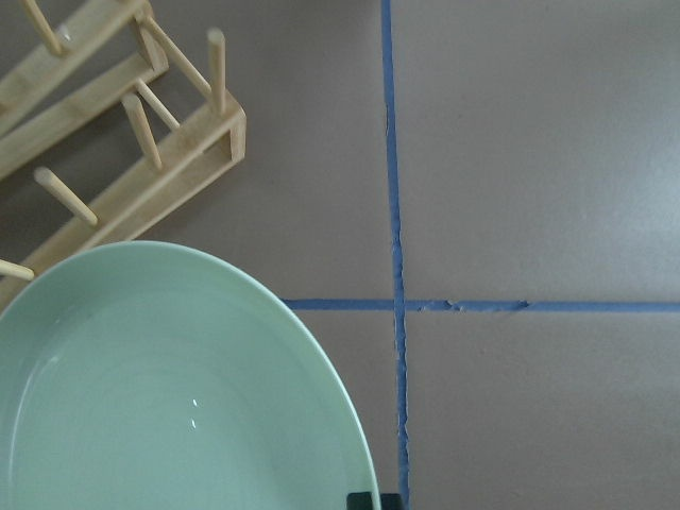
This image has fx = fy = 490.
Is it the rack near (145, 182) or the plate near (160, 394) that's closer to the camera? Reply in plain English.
The plate is the nearer one.
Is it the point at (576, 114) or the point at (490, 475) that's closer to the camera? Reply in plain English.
The point at (490, 475) is the nearer one.
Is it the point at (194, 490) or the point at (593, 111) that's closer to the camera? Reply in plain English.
The point at (194, 490) is the nearer one.
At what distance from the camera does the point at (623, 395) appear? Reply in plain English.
The depth is 460 millimeters.
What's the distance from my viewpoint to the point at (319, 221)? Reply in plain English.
Around 441 millimeters.
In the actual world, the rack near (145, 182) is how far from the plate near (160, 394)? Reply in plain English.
Approximately 192 millimeters.
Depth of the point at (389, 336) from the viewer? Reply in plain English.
About 435 millimeters from the camera.
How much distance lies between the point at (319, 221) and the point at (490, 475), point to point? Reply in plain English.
266 millimeters or so.
